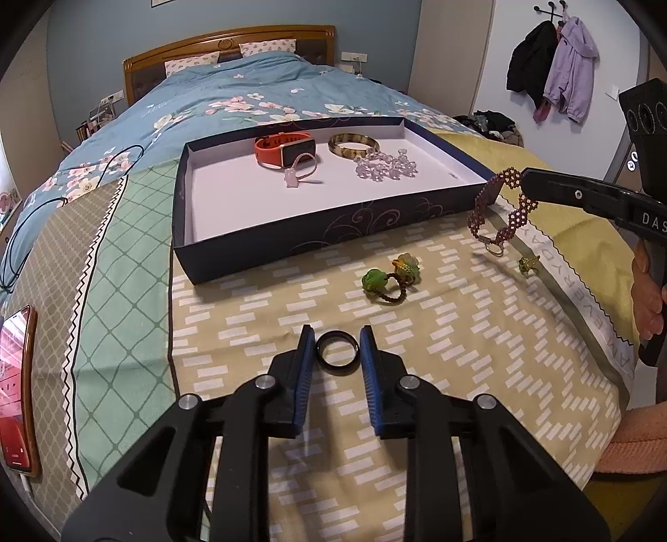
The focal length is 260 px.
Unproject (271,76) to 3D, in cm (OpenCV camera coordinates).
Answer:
(-39.6, -117.9, 120.6)

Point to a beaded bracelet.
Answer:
(500,208)

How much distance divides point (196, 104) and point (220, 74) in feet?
3.339

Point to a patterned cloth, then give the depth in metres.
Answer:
(437, 355), 0.128 metres

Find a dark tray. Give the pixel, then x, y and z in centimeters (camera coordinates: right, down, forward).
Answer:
(292,238), at (-2.7, -1.9, 15.5)

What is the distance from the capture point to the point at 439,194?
0.185 meters

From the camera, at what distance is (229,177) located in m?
0.229

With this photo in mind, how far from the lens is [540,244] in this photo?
8.03 inches

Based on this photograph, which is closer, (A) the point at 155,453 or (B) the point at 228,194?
(A) the point at 155,453

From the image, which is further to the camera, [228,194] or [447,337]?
[228,194]

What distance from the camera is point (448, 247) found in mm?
187

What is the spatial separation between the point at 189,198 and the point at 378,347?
197 mm

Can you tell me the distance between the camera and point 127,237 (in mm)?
168

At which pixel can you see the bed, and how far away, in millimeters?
[259, 95], 737 millimeters

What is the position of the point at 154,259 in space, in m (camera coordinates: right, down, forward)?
(-0.134, -0.007, 0.155)

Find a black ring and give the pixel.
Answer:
(337, 350)

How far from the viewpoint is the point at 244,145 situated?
0.259m

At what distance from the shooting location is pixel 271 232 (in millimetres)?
144

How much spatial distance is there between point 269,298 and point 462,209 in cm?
18.8

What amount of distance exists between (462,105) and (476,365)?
89.30 inches

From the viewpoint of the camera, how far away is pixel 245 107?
1.842 feet

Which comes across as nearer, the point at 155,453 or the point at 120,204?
the point at 155,453
